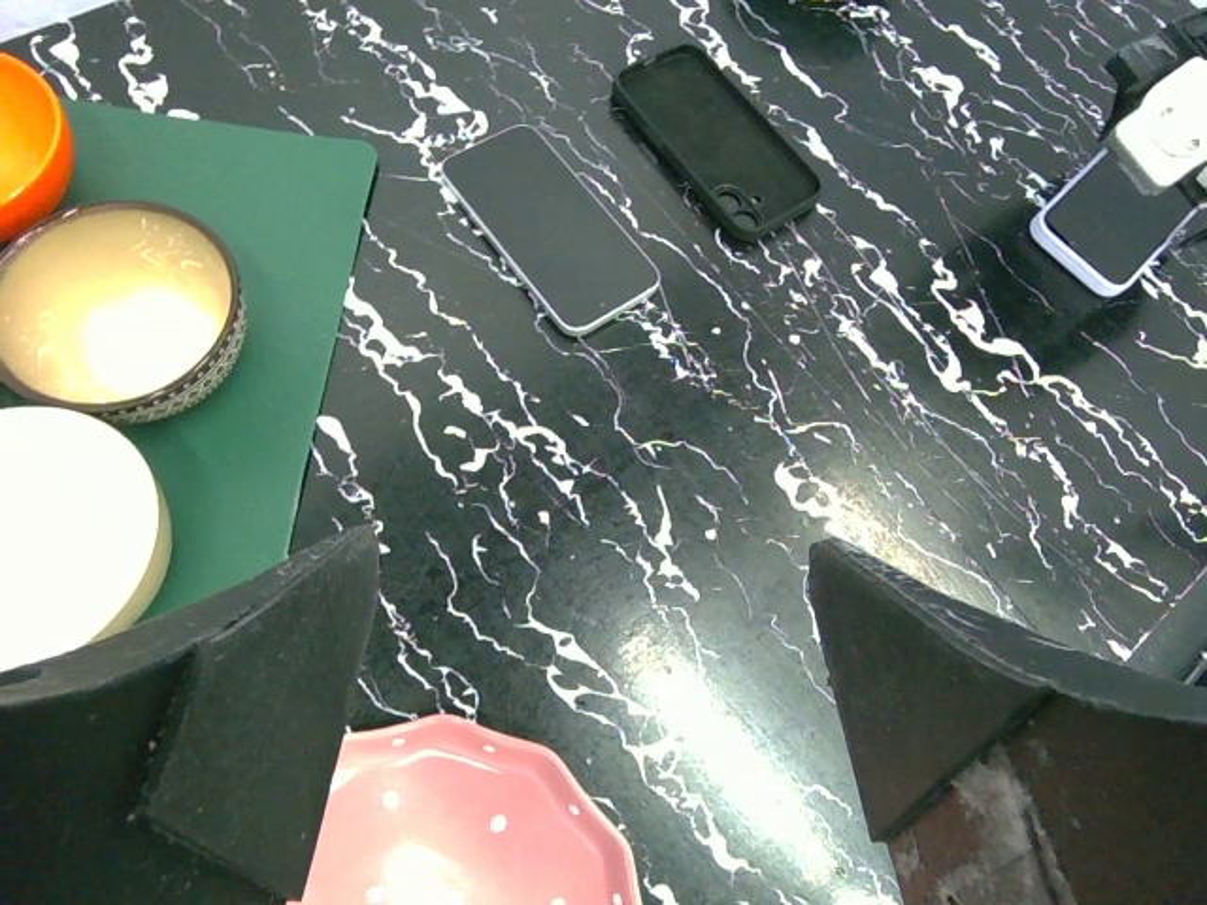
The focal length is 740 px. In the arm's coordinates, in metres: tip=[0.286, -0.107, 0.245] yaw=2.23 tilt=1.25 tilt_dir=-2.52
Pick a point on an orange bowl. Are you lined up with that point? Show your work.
Orange bowl: at (34, 131)
Spot straight below the gripper: (550, 672)
Offset right in the picture ≈ -0.290 m
Offset up in the picture ≈ 0.269 m
Picture right, in the arm's axes = (cos(yaw), sin(yaw)) = (cos(2.23), sin(2.23)) = (-0.612, 0.790)
Picture up, in the arm's axes = (-sin(yaw), cos(yaw)) = (-0.790, -0.612)
Move = offset right · picture right + offset up · picture up = -0.290 · (-0.612, 0.790) + 0.269 · (-0.790, -0.612) = (-0.035, -0.394) m
Target = tip + move = (0.286, -0.107) + (-0.035, -0.394) = (0.251, -0.501) m
Length of the move = √((-0.035)² + (-0.394)²) = 0.396 m
Lined up (within 0.02 m)? 0.396 ≥ 0.02, so no
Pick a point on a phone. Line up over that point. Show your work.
Phone: at (559, 240)
Spot straight below the gripper: (550, 672)
Offset right in the picture ≈ -0.005 m
Offset up in the picture ≈ 0.250 m
Picture right, in the arm's axes = (cos(yaw), sin(yaw)) = (cos(2.23), sin(2.23)) = (-0.612, 0.790)
Picture up, in the arm's axes = (-sin(yaw), cos(yaw)) = (-0.790, -0.612)
Move = offset right · picture right + offset up · picture up = -0.005 · (-0.612, 0.790) + 0.250 · (-0.790, -0.612) = (-0.194, -0.157) m
Target = tip + move = (0.286, -0.107) + (-0.194, -0.157) = (0.092, -0.264) m
Length of the move = √((-0.194)² + (-0.157)²) = 0.250 m
Already lined up (within 0.02 m)? 0.250 ≥ 0.02, so no
